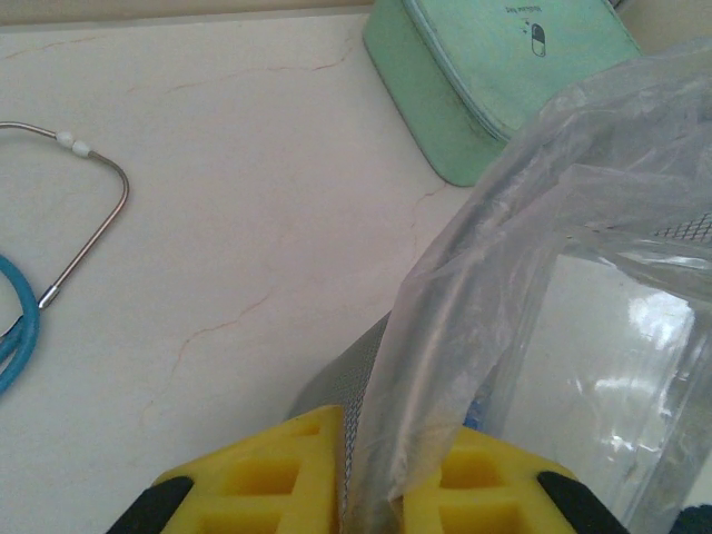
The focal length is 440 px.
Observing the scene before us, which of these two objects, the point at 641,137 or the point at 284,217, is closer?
the point at 641,137

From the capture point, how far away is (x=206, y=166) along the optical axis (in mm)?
371

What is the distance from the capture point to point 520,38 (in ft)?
1.387

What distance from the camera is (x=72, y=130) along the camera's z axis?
346 millimetres

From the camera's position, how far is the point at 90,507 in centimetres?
27.2

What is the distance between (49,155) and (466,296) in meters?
0.374

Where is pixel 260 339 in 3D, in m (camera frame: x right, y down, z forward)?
(-0.074, 0.057, 0.339)

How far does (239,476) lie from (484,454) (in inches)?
1.55

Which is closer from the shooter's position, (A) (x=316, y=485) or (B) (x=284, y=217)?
(A) (x=316, y=485)

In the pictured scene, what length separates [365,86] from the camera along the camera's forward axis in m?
0.455

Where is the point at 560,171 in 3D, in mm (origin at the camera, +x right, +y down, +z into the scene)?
(45, -21, 96)

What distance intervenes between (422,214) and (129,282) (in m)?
0.261

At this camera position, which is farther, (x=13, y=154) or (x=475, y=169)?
(x=475, y=169)

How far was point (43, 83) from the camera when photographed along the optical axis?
0.351 metres

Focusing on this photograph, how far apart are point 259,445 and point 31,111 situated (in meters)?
0.390

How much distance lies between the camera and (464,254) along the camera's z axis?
8.1cm

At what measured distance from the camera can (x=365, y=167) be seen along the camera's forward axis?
421 mm

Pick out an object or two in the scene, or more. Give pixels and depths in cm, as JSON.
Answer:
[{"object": "blue stethoscope", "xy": [32, 322], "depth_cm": 28.6}]
